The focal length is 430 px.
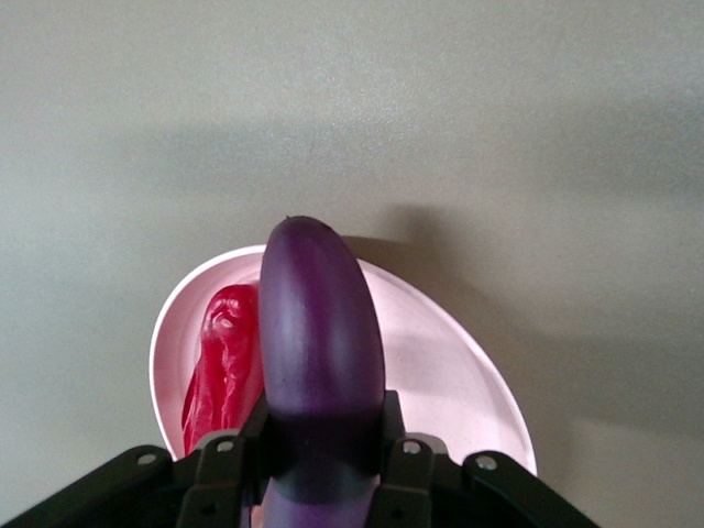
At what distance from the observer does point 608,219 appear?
0.151 metres

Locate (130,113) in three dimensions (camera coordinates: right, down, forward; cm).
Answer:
(-11.4, -7.9, 21.4)

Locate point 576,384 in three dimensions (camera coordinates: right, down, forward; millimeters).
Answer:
(90, 47, 172)

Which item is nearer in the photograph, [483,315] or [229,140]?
[483,315]

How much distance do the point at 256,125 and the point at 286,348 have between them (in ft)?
0.376

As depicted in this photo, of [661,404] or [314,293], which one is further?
[661,404]

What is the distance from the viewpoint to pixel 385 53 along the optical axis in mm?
161

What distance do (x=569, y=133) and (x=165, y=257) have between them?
205 millimetres

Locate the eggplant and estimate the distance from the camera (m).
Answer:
[319, 352], 0.116 m

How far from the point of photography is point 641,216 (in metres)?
0.147

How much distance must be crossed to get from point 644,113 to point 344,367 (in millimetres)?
126

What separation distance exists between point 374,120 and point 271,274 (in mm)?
83

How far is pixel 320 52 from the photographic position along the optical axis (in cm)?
17.0

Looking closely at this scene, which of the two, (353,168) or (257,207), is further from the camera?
(257,207)

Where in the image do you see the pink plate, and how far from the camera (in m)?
(440,363), 0.183 m

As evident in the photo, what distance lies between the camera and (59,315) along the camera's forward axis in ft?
0.945

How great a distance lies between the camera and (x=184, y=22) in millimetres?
188

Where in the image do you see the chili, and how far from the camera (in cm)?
(223, 369), 19.7 cm

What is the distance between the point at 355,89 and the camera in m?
0.170

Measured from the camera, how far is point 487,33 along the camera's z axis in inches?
5.79
